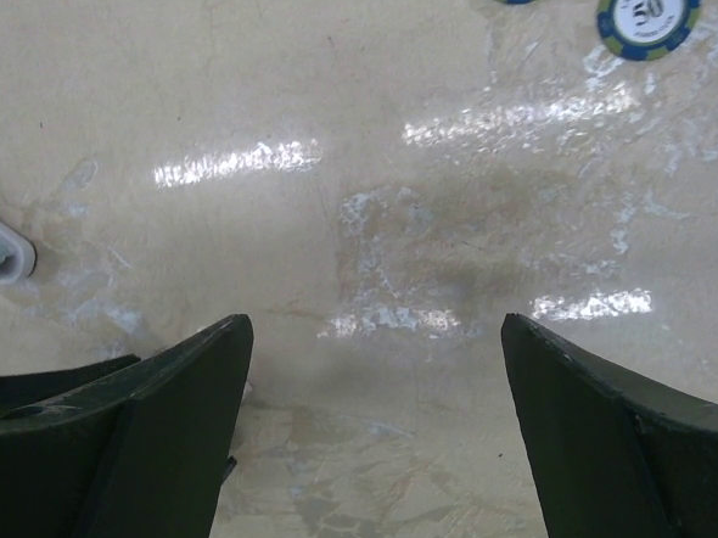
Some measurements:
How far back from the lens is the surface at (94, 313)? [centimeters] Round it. 30
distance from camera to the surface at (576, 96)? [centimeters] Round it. 21
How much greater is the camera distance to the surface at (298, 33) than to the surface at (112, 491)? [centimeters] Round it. 16
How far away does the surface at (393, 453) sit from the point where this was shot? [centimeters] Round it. 27
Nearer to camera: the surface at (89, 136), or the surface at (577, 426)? surface at (577, 426)
